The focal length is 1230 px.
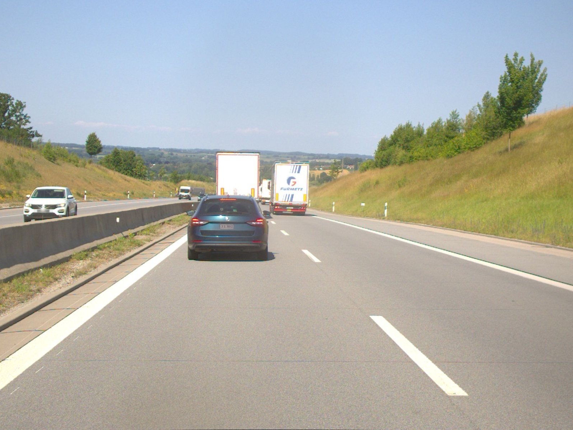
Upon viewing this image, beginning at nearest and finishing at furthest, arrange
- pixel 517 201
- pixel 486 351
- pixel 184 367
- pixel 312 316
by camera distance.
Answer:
pixel 184 367, pixel 486 351, pixel 312 316, pixel 517 201

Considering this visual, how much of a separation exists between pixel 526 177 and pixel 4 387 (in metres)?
56.6

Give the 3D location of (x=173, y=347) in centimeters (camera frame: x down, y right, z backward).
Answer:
(129, -111, -1201)

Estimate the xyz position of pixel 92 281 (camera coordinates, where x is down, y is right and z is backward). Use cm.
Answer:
(111, -325, -2050)

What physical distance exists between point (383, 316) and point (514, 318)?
161 centimetres

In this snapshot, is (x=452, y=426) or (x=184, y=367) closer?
(x=452, y=426)

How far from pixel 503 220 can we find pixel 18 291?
36.3 metres

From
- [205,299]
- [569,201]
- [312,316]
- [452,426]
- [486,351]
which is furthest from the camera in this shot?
[569,201]

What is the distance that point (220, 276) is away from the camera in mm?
21936

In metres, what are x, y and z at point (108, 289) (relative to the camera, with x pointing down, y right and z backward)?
(1.15, -2.77, -19.03)

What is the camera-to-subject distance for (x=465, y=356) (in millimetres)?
11465

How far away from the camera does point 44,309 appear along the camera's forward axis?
15812 millimetres

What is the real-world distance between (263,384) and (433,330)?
4459mm

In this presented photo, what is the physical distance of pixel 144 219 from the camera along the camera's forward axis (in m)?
41.4

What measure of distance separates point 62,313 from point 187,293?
295 cm

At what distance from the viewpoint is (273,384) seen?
985 cm

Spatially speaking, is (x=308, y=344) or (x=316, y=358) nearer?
(x=316, y=358)

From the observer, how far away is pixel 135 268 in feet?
79.4

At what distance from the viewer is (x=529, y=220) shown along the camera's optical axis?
48127mm

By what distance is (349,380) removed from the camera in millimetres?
10055

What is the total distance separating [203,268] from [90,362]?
1334 centimetres

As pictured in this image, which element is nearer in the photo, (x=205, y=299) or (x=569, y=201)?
(x=205, y=299)

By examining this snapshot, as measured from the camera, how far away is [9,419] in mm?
8068
